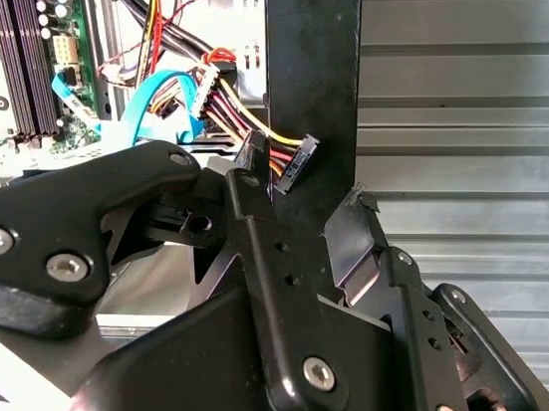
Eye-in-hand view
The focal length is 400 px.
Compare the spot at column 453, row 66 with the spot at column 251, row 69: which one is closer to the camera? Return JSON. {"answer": "spot at column 251, row 69"}
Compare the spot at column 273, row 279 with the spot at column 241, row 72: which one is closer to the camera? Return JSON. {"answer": "spot at column 273, row 279"}
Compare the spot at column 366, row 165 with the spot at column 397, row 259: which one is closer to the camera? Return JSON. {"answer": "spot at column 397, row 259"}
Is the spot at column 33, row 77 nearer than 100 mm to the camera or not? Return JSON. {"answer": false}
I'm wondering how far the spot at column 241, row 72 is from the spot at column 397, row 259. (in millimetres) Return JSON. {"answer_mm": 99}
